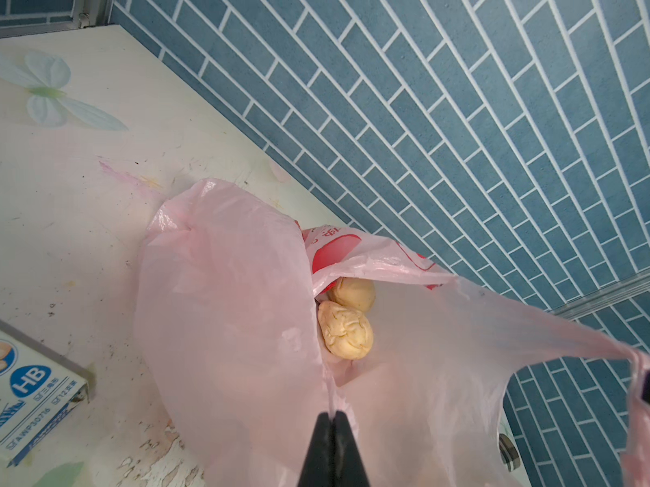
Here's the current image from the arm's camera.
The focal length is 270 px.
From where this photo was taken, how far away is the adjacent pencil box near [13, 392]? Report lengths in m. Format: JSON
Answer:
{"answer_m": 0.164}
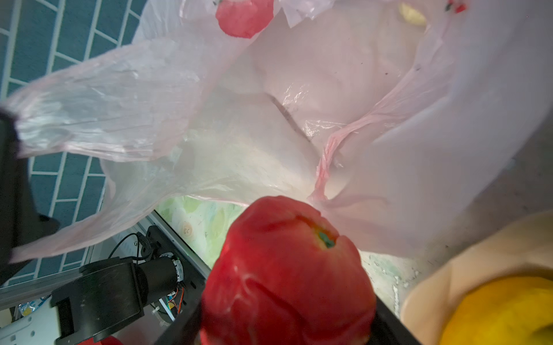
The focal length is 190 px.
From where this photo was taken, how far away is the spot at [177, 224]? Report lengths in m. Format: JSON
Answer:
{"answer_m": 0.367}
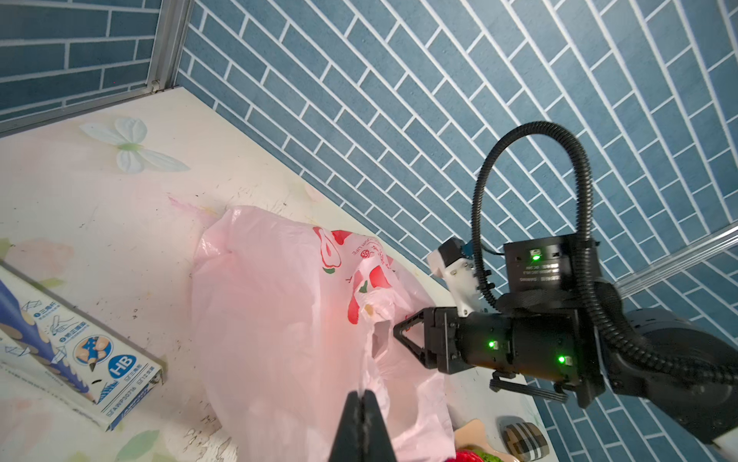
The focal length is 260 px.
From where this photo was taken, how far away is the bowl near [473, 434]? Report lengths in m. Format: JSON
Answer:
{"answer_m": 0.378}
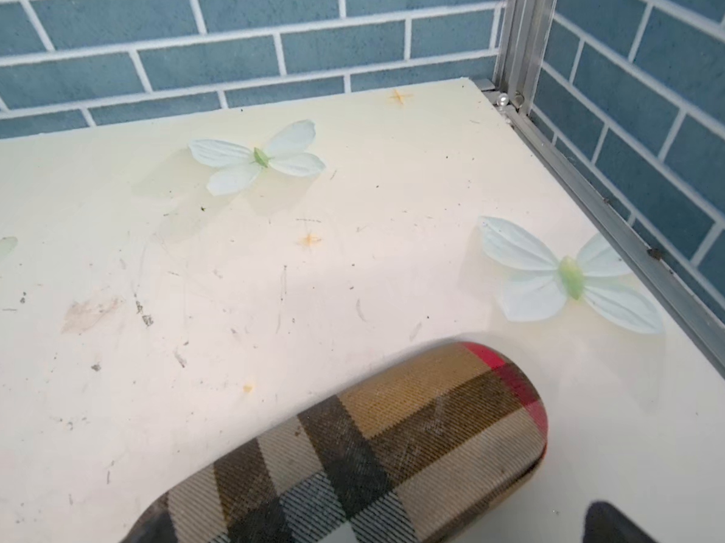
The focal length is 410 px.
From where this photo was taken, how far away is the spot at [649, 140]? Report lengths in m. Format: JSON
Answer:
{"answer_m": 0.314}
